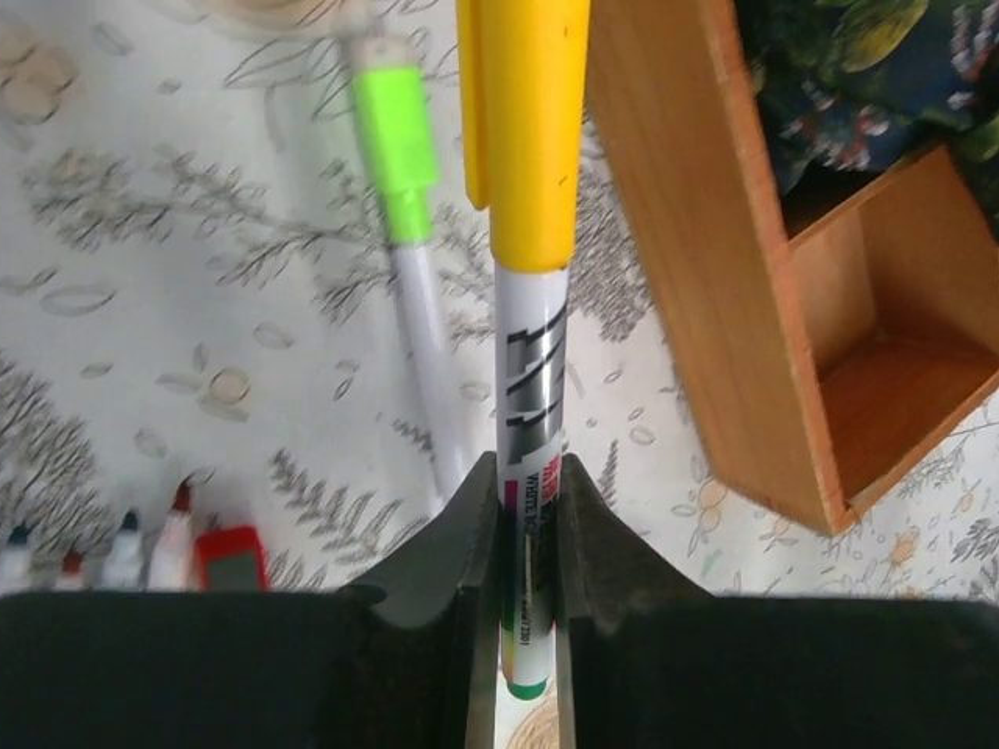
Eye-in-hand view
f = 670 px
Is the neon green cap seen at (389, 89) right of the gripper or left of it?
The answer is left.
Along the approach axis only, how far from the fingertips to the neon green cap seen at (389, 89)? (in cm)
Looks like 5.0 cm.
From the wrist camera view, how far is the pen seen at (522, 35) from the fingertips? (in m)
Around 0.098 m to the pen seen at (522, 35).
